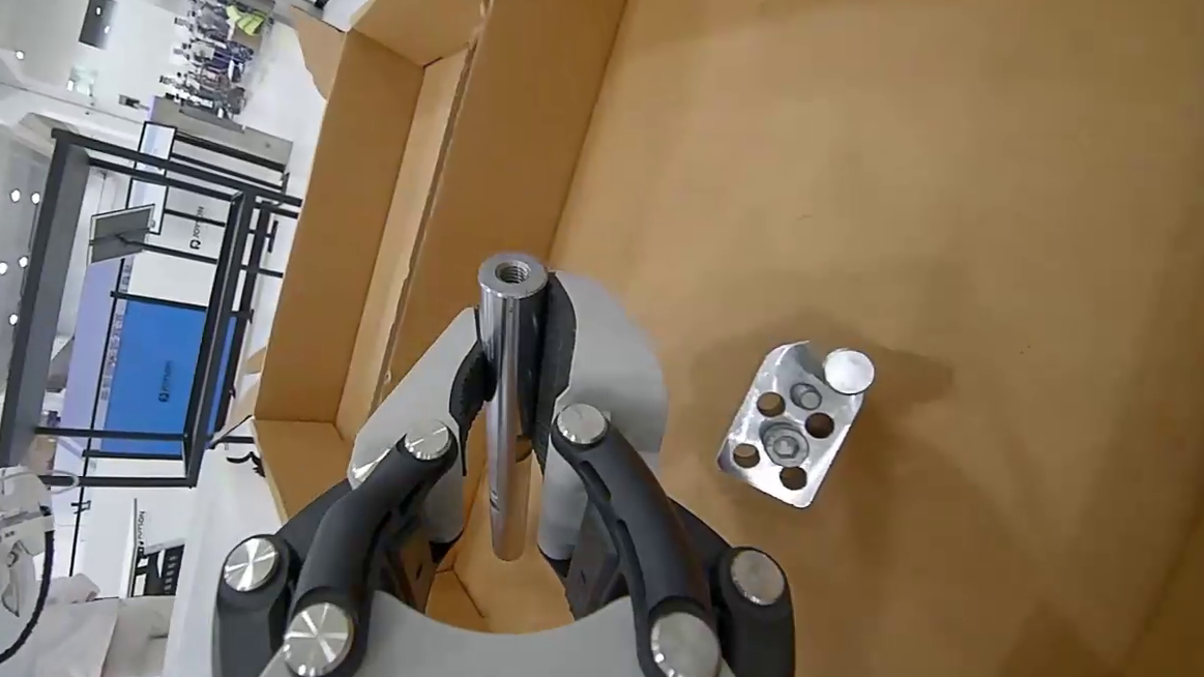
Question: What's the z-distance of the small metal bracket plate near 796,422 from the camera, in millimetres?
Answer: 128 mm.

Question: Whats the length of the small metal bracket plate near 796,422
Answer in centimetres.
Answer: 4.2 cm.

